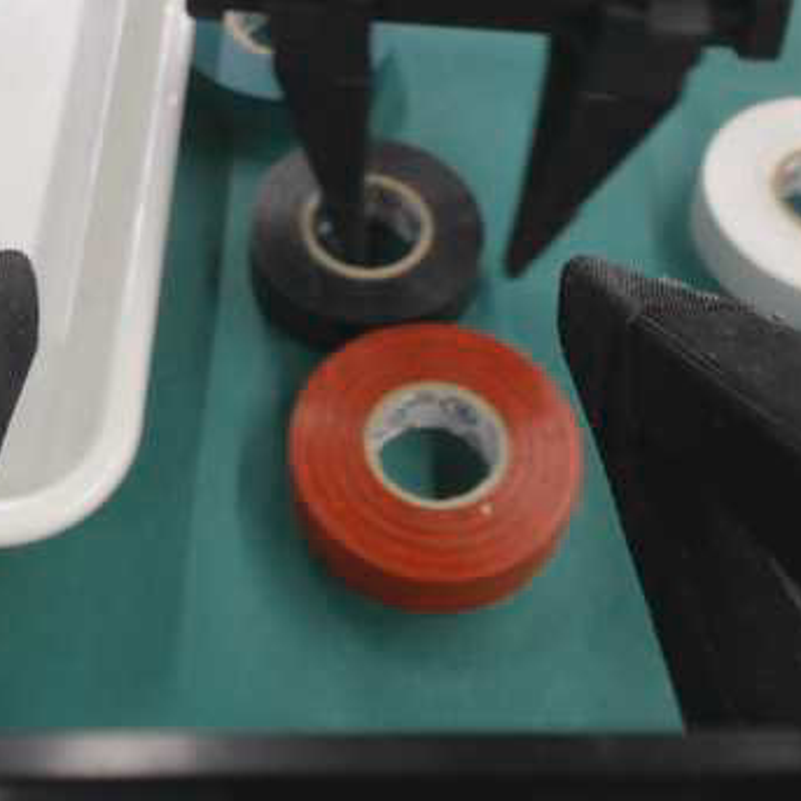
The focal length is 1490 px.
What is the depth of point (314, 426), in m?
0.376
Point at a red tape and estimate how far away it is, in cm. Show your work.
Position in the image: (461, 554)
Endpoints: (290, 468), (580, 468)
Size in pixels = 580 − 290 = 290 px
Physical size ≈ 7.2 cm
Distance = focal length × physical size ÷ size in pixels = 1490 × 7.2 ÷ 290 = 37.0 cm
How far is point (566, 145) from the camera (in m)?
0.345
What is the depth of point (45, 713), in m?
0.348
